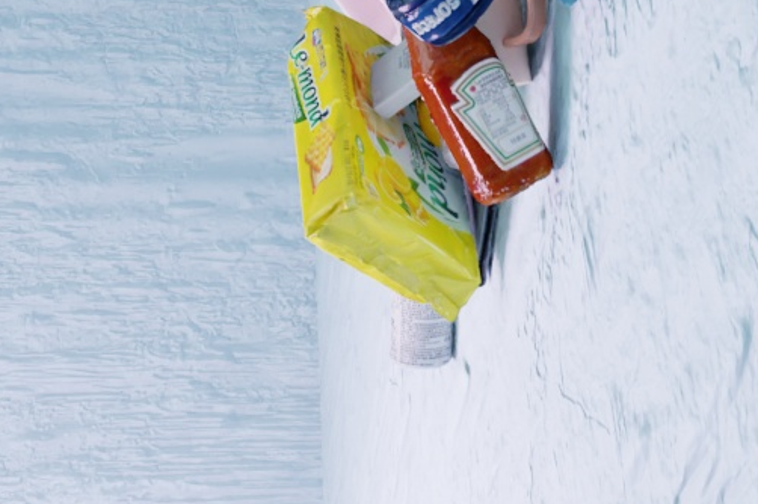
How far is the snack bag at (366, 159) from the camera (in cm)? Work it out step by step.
Endpoints: (309, 9), (451, 322)
True size ≈ 27.4 cm
Size in the image = √((451 - 309)² + (322 - 9)²) = 344 px
Focal length ≈ 1390 px
Depth = focal length × true size / size in the image = 1390 × 27.4 / 344 = 110.7 cm
